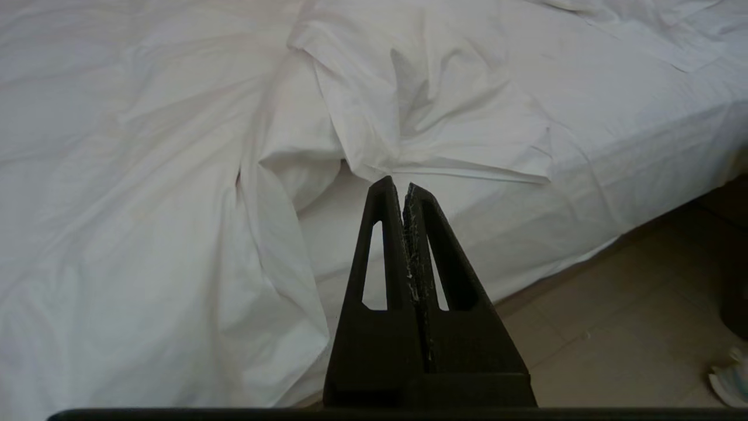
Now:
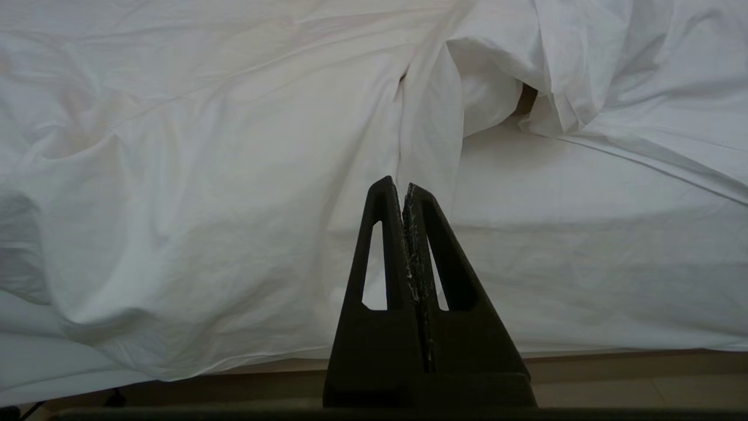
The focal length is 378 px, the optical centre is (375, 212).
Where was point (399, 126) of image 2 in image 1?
[248, 223]
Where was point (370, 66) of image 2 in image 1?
[207, 177]
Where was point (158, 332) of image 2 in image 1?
out of view
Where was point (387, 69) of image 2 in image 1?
[222, 175]
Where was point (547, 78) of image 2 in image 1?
[346, 157]
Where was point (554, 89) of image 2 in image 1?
[352, 166]
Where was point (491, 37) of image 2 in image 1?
[292, 141]
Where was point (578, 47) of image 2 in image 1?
[364, 119]
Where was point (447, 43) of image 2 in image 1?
[260, 163]
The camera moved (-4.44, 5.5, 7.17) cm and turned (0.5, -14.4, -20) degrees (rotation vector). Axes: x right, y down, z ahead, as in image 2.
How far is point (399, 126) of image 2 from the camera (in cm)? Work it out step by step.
Same point in image 1: (248, 223)
Lens distortion: small
Without the rotation = (248, 223) rotated by (-0.5, 14.4, 20) degrees = (349, 200)
Shift in y = 200 - 126 = 74 px
Pixels from centre = 200 - 212 = -12 px
Depth = (focal length * move down - pixels from centre * move ahead) / shift = (378 * 5.5 - (-12) * 7.17) / 74 = (2079 - (-86.04)) / 74 = 2165.04 / 74 = 29.3 cm
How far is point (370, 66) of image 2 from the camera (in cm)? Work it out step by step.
Same point in image 1: (207, 177)
Lens distortion: small
Without the rotation = (207, 177) rotated by (-0.5, 14.4, 20) degrees = (329, 147)
Shift in y = 147 - 66 = 81 px
Pixels from centre = 147 - 212 = -65 px
Depth = (focal length * move down - pixels from centre * move ahead) / shift = (378 * 5.5 - (-65) * 7.17) / 81 = (2079 - (-466.05)) / 81 = 2545.05 / 81 = 31.4 cm
